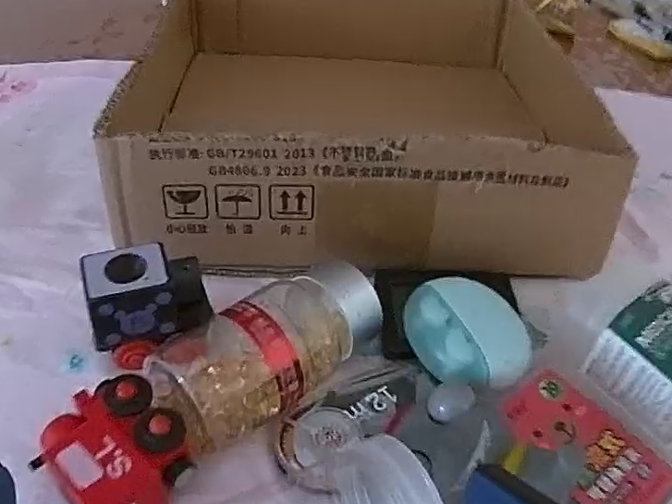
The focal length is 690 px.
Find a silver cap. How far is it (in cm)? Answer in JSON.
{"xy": [348, 288], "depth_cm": 27.1}
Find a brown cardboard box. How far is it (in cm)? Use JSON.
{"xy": [497, 162], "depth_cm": 28.1}
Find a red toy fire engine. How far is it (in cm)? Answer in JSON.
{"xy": [117, 454], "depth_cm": 23.1}
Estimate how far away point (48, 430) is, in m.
0.245
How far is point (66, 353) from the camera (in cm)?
30.1
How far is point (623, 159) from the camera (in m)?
0.271
